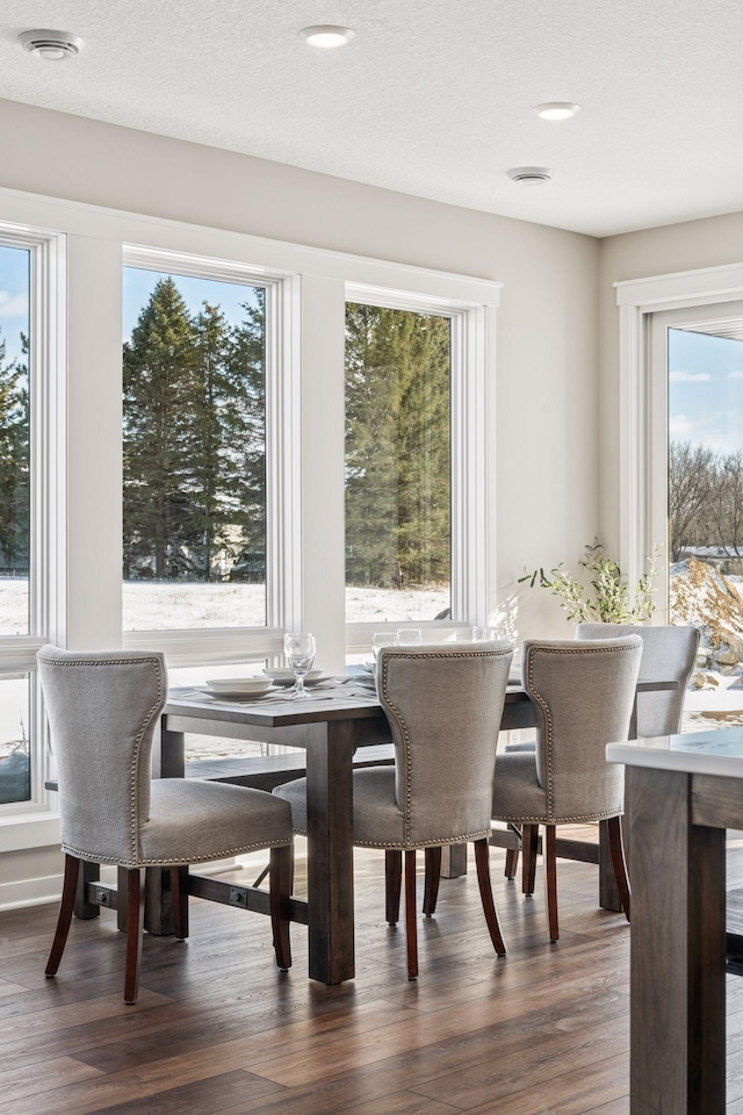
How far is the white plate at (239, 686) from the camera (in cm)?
387.1
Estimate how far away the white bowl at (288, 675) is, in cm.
436.3
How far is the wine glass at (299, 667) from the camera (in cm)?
399.4
